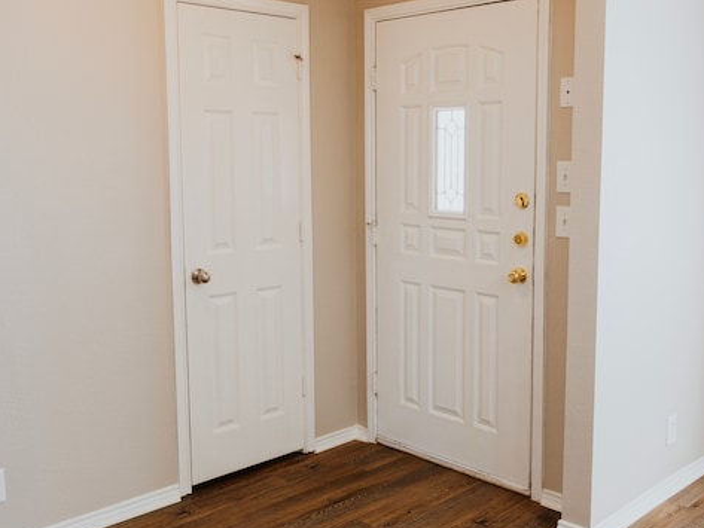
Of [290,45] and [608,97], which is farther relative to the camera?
[290,45]

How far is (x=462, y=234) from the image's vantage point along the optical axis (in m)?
3.48

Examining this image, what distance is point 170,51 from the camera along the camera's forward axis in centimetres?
316

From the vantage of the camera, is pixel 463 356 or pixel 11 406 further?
pixel 463 356

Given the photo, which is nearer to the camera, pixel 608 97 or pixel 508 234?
pixel 608 97

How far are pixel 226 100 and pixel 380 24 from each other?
0.87 m

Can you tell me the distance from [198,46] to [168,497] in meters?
1.87

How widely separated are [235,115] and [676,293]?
6.62ft

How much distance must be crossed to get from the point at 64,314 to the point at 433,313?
1.60 m

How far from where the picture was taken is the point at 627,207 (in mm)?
2892

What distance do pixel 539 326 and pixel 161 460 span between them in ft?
5.42

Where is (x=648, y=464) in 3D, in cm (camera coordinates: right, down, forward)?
(121, 82, 317)

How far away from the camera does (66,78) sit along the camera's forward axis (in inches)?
114

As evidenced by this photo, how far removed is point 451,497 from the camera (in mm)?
3338

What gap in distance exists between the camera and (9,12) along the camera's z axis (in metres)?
2.74

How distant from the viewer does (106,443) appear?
3119 millimetres

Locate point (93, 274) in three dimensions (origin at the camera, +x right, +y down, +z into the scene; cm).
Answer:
(-98, 4, 302)

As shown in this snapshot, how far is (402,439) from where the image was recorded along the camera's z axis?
3.87 meters

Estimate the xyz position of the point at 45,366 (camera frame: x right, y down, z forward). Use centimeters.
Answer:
(-112, 37, 293)

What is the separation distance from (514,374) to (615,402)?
0.50 metres

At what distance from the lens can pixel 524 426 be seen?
331cm
